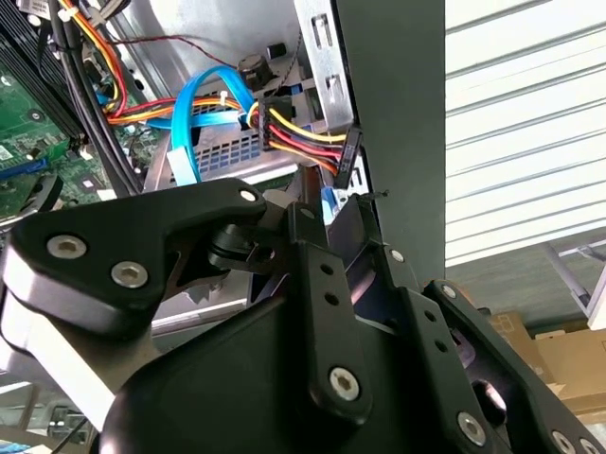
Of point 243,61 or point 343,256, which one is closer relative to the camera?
point 343,256

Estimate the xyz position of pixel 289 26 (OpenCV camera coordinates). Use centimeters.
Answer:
(-1.0, -15.3, 28.5)

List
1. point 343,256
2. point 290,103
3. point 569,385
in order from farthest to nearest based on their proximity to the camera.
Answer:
point 569,385 → point 290,103 → point 343,256

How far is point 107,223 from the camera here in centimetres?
7.5

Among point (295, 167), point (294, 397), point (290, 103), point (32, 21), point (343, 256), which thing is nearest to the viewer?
point (294, 397)

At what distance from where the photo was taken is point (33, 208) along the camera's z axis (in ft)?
0.94

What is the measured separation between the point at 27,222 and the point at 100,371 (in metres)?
0.03

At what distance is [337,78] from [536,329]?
2951 mm

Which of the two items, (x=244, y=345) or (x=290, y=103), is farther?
(x=290, y=103)

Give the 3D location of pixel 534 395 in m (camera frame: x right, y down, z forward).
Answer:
(0.053, 0.039, 0.085)

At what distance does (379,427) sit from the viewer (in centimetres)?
6.7

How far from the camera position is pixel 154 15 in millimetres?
271

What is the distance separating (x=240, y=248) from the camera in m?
0.11

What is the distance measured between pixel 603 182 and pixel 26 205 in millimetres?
595

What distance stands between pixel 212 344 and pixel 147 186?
0.19 m

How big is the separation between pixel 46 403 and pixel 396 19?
3.22m

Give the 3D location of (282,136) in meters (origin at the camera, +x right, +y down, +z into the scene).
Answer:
(-0.008, -0.039, 0.164)

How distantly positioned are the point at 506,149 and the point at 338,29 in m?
0.34

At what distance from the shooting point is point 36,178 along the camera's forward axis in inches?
12.11

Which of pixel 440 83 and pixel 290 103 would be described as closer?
pixel 440 83

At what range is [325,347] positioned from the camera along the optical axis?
6.9 centimetres

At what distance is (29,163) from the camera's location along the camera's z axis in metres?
0.32

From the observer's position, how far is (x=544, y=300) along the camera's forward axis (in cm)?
225.1
